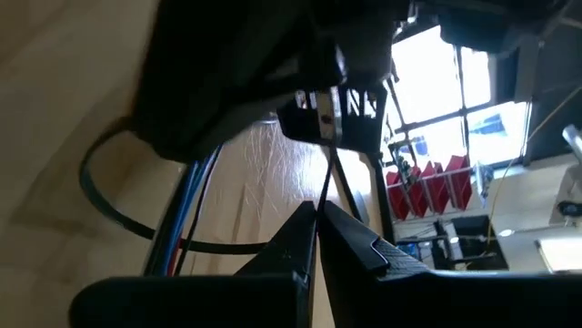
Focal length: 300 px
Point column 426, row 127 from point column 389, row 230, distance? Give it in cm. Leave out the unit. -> 314.1
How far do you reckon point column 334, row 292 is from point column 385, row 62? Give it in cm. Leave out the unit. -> 8.0
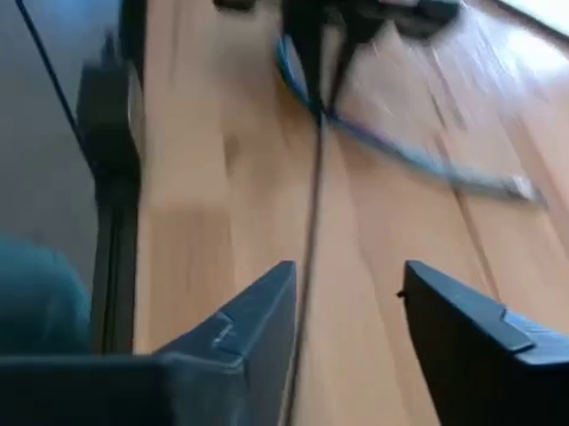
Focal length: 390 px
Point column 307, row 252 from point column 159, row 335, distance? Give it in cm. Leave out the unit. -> 9.8
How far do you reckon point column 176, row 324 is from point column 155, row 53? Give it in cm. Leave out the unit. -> 20.9
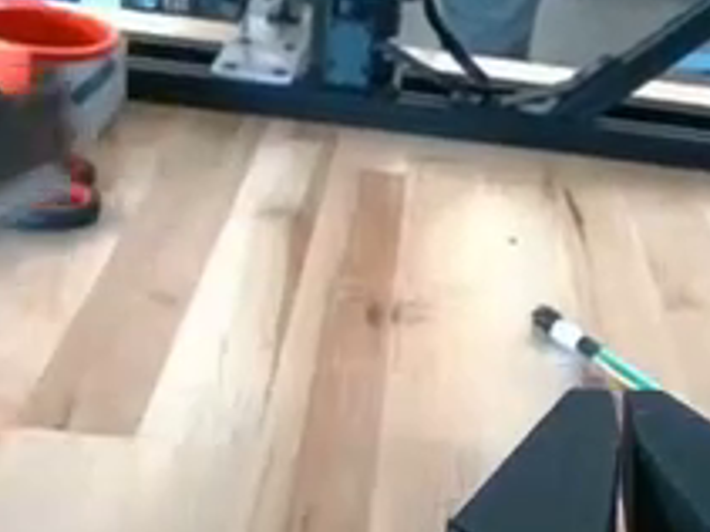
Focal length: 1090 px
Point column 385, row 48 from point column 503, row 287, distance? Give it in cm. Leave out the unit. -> 21.9
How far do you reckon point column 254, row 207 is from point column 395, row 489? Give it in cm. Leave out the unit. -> 22.7
